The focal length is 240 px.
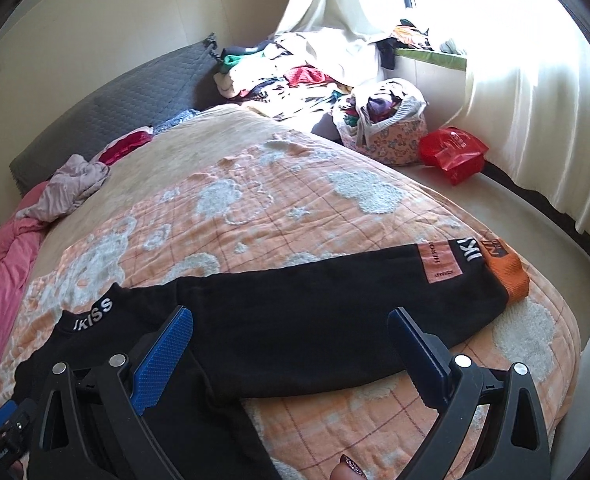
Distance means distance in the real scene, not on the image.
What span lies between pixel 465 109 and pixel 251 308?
1447 millimetres

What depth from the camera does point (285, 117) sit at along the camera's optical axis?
4.509 ft

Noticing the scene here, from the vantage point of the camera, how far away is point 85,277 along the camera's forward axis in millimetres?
338

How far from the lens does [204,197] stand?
0.441 meters

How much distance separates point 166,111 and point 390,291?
1.970 metres

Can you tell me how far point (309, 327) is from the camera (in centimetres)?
20.1

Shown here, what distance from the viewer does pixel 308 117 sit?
4.679ft

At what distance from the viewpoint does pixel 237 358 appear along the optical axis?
0.187 metres

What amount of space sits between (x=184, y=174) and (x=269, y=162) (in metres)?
0.261

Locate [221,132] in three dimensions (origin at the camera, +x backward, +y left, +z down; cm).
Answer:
(-80.7, 27.1, -40.1)

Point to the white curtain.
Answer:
[527, 114]

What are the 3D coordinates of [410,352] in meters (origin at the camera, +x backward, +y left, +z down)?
(-0.082, -0.047, 0.045)

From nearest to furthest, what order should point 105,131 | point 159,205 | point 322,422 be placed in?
point 322,422, point 159,205, point 105,131

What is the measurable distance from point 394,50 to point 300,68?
68.2 cm

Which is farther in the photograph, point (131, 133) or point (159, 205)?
point (131, 133)

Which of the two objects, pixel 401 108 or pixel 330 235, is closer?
pixel 330 235

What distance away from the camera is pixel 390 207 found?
12.01 inches

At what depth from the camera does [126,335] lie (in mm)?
226
